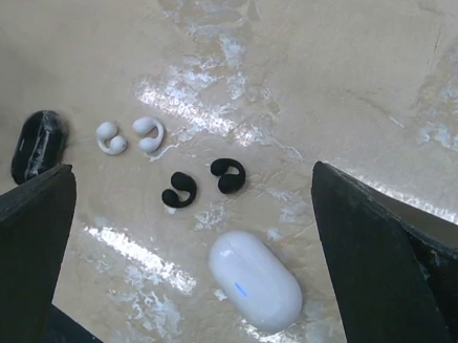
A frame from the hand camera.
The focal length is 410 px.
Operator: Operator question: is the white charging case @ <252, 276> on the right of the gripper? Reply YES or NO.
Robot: YES.
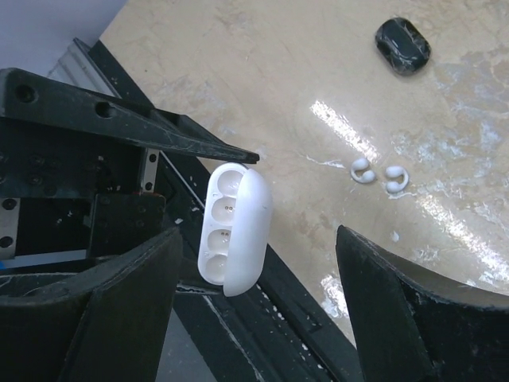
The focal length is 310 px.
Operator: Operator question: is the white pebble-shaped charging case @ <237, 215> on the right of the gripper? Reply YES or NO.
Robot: NO.
